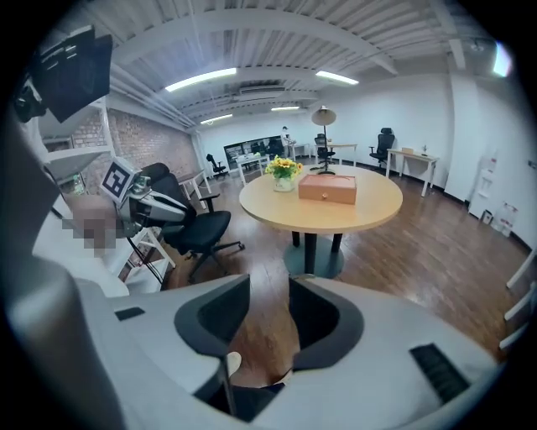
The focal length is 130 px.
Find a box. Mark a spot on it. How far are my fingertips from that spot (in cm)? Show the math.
Where the fingertips would meet: at (261, 271), depth: about 10.7 cm
Box: at (327, 189), depth: about 47.1 cm
Forward = object depth - fingertip depth = 47.1 - 10.7 = 36.4 cm
Right of the fingertips: about 23.7 cm
Down from the fingertips: about -14.1 cm
Total distance = sqrt(forward^2 + right^2 + down^2) = sqrt(36.4^2 + 23.7^2 + (-14.1)^2) = 45.7 cm
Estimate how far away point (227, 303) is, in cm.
7.3
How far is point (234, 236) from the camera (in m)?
1.588
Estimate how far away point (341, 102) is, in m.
2.932
